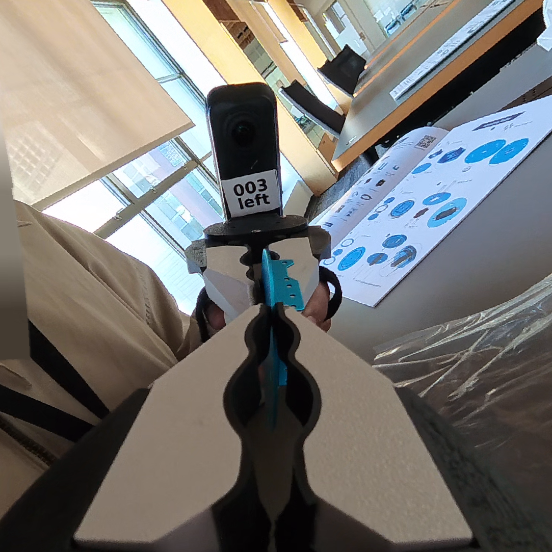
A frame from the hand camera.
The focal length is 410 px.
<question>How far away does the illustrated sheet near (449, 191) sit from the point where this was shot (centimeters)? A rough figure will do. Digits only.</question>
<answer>45</answer>
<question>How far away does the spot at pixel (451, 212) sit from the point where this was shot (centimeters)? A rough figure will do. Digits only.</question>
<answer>41</answer>
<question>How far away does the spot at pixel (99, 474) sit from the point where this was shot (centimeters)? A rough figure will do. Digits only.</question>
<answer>7</answer>
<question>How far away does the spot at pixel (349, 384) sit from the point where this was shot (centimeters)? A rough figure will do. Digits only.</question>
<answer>9</answer>
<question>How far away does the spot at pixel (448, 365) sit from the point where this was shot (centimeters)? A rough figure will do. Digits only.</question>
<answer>24</answer>
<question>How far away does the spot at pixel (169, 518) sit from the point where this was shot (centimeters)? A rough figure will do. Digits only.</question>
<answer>6</answer>
